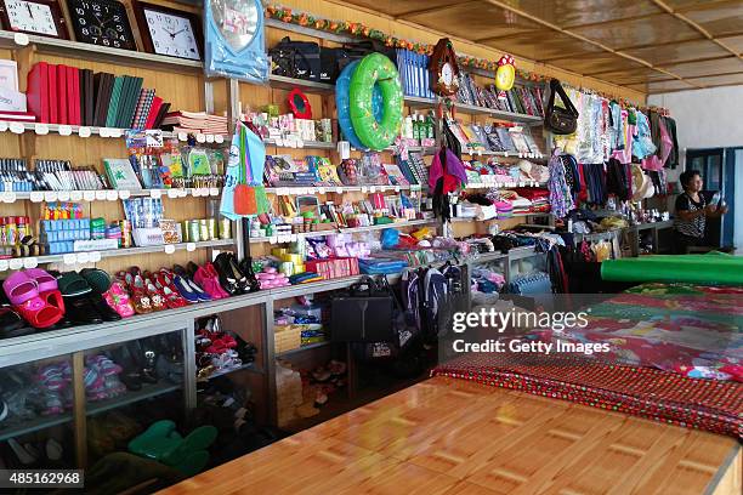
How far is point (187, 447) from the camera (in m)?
3.404
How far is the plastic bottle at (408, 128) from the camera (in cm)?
596.5
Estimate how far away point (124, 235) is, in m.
3.867
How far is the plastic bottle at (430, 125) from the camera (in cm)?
623.8
